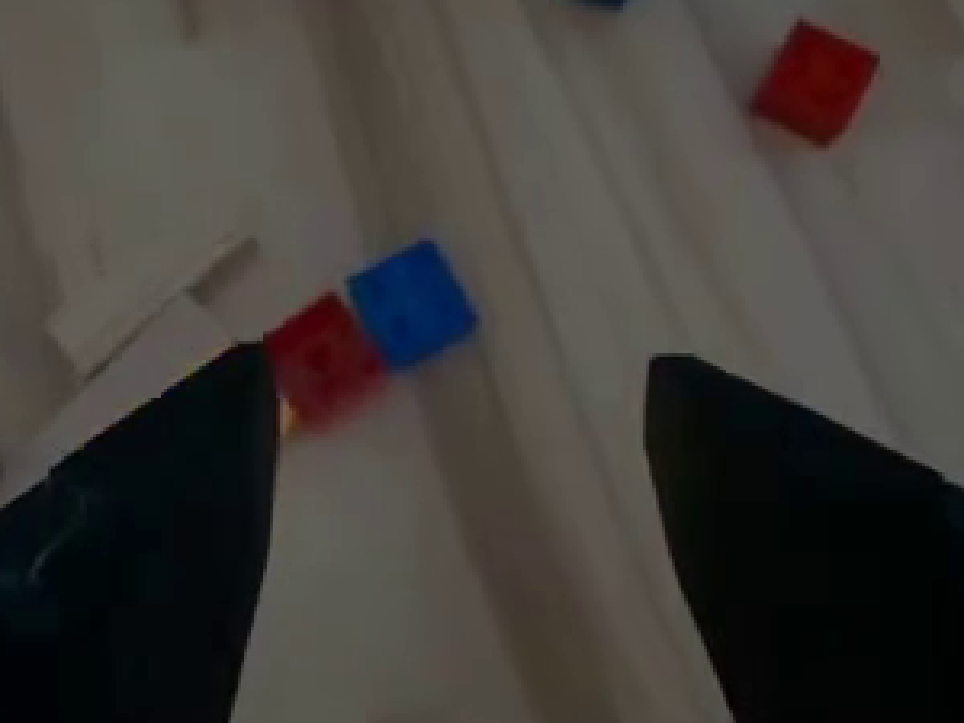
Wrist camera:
In pixel coordinates where y counts downward from the top row, which of the small blue block at x=406, y=290 or the red block at x=821, y=75 has the larger y value? The small blue block.
Excluding the object nearer the right edge of the view, which one remains, the small blue block at x=406, y=290 or the red block at x=821, y=75? The small blue block.
Suppose a bug flipped the camera feed horizontally. Would the small blue block at x=406, y=290 then show up to the left or right of the red block at x=821, y=75? Right.
If the image is revealed gradually from the bottom up, which of the small blue block at x=406, y=290 or the red block at x=821, y=75 appears first? The small blue block.
